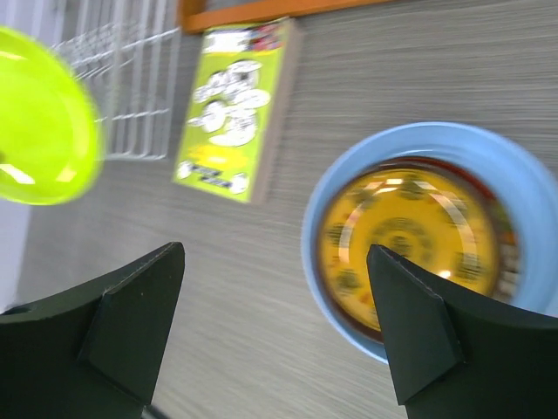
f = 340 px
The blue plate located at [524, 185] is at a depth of 9 in.
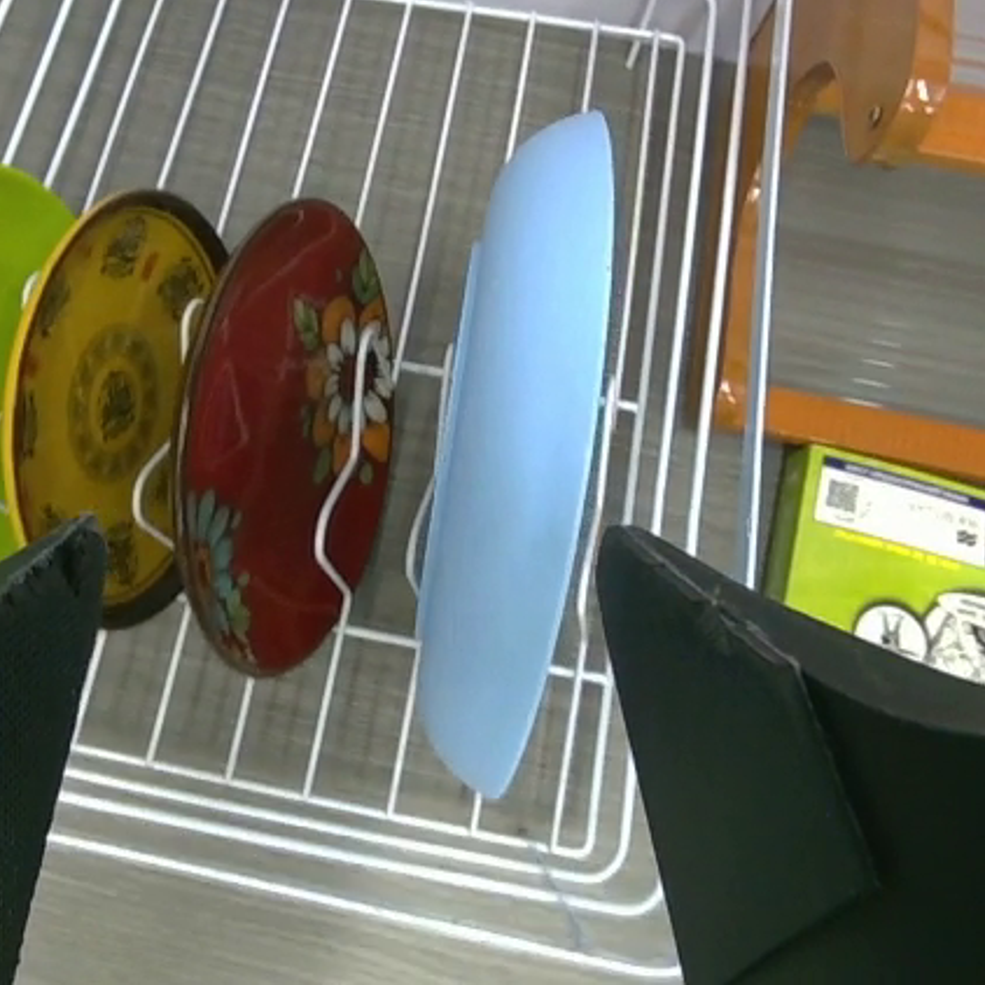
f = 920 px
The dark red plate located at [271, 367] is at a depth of 11 in.
